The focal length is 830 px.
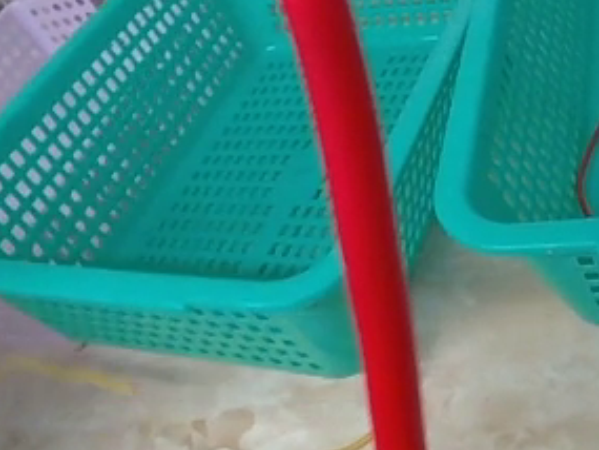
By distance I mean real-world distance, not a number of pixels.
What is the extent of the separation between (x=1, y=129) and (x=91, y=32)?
94 millimetres

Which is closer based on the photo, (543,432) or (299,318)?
(299,318)

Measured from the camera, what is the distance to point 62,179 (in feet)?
1.69

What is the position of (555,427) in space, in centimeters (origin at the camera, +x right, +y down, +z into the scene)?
(11.1, 8.8, 34.8)

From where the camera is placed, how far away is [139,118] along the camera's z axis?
0.56 metres

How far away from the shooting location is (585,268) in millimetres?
307

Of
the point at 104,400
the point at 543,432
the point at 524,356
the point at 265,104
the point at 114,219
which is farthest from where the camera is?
the point at 265,104

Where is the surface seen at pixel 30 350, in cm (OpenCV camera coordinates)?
(-17.5, 8.2, 55.7)

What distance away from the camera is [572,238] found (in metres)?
0.27

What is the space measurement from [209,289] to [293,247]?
18.1 centimetres

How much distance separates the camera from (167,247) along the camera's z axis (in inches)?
21.56

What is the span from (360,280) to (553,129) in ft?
1.25

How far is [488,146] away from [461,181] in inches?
1.24

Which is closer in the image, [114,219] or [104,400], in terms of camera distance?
[104,400]

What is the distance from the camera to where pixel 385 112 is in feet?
1.79

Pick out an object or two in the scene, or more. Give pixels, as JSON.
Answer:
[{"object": "red cable", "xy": [337, 146]}]

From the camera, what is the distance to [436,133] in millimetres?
388

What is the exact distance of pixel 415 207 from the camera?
39.1cm
